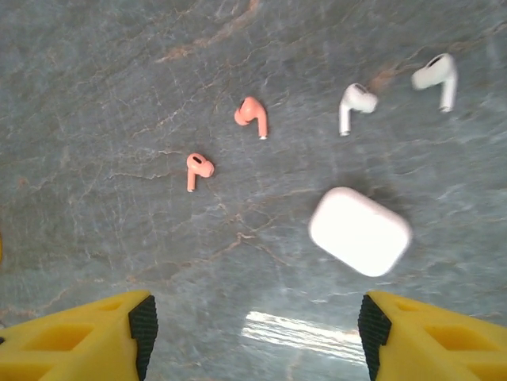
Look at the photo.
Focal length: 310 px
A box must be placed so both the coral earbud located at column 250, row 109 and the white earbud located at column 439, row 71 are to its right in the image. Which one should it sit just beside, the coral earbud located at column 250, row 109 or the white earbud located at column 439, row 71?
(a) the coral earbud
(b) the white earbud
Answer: (a) the coral earbud
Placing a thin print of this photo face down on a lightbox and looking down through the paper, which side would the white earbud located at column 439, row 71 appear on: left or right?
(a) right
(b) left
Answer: (b) left
